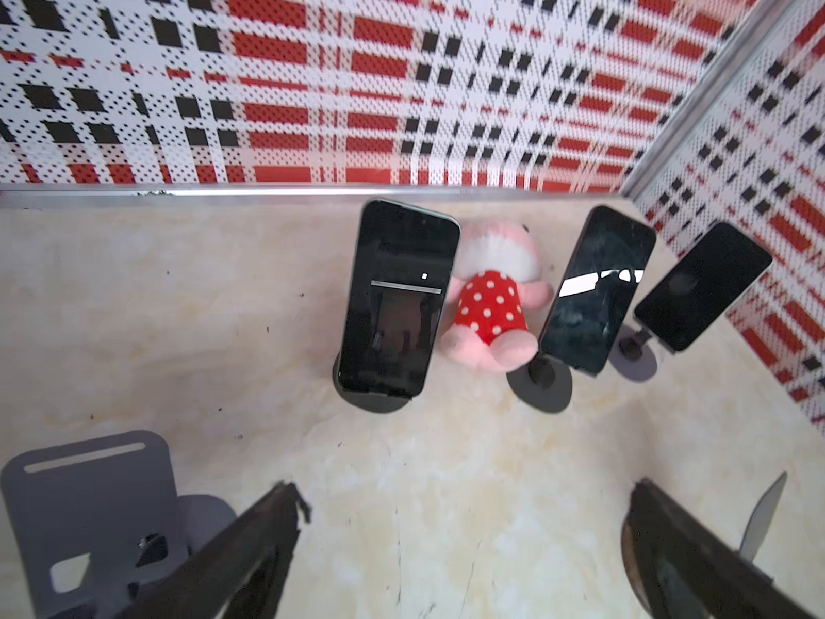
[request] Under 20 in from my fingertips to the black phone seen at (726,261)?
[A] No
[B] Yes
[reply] B
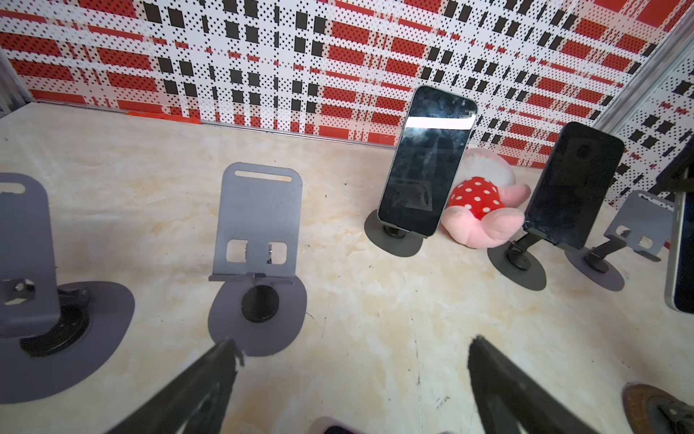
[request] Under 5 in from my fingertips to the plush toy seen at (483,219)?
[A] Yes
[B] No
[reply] B
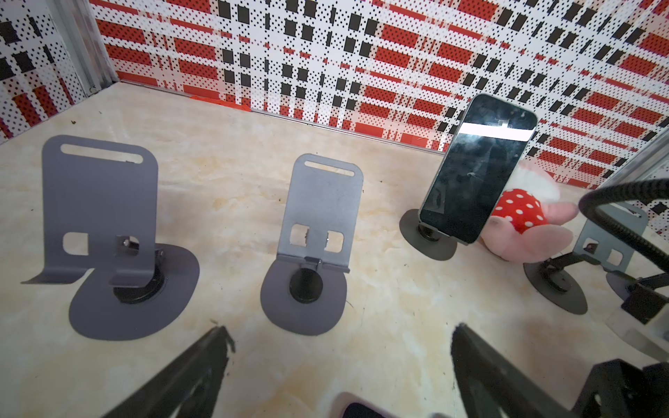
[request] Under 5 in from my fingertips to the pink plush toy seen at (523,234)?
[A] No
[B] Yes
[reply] A
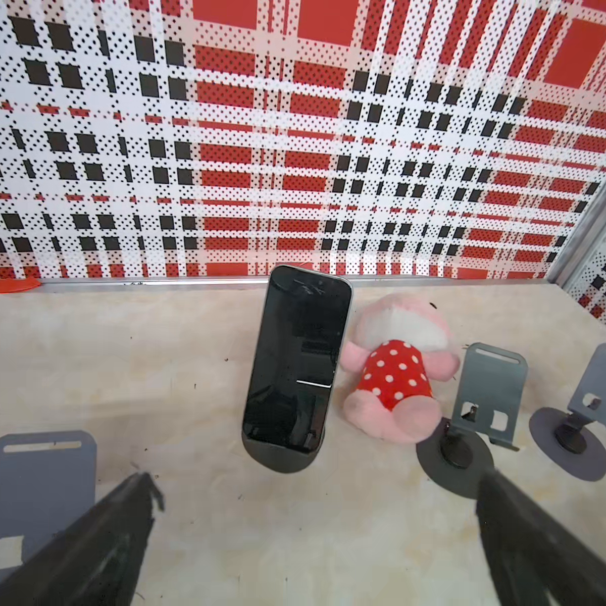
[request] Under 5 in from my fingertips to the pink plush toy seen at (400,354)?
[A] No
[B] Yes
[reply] A
